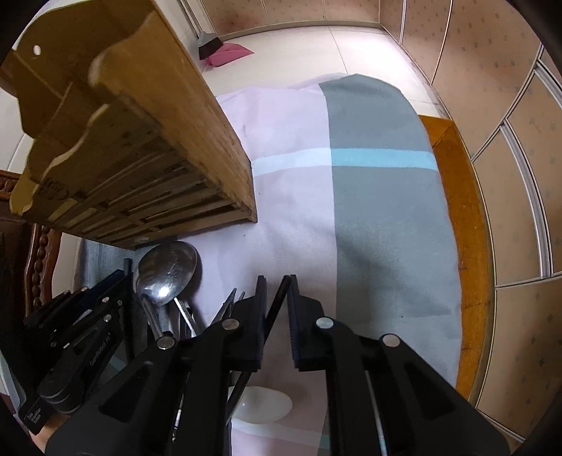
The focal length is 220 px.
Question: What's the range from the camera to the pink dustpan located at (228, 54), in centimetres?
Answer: Depth: 90.9 centimetres.

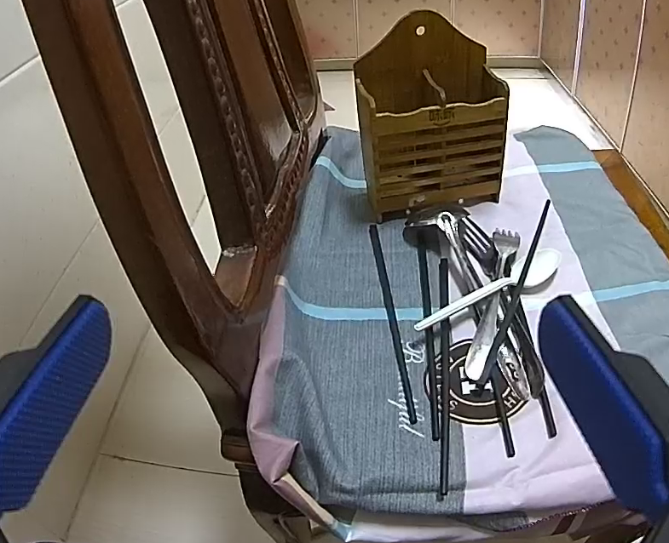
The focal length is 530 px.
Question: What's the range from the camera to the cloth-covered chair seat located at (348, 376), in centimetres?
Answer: Depth: 39.2 centimetres.

